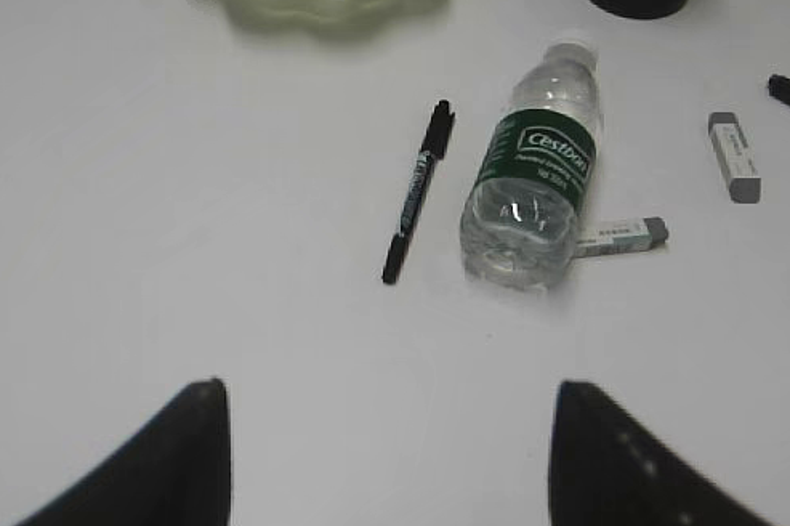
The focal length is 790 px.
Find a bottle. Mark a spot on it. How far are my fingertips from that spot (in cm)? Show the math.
Where the fingertips would meet: pixel (386, 434), depth ≈ 12.0 cm
Bottle: pixel (521, 214), depth ≈ 38.9 cm
Ahead = object depth − fingertip depth = 38.9 − 12.0 = 26.9 cm
Right of the fingertips ≈ 7.2 cm
Down from the fingertips ≈ -3.8 cm
Straight-line distance = √(ahead² + right² + down²) = √(26.9² + 7.2² + (-3.8)²) = 28.1 cm
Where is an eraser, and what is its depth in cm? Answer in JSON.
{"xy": [731, 146], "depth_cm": 46.9}
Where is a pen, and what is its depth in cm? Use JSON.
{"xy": [436, 141], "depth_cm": 47.7}
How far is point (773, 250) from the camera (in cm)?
43.3
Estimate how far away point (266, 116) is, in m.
0.50
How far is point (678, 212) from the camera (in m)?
0.45
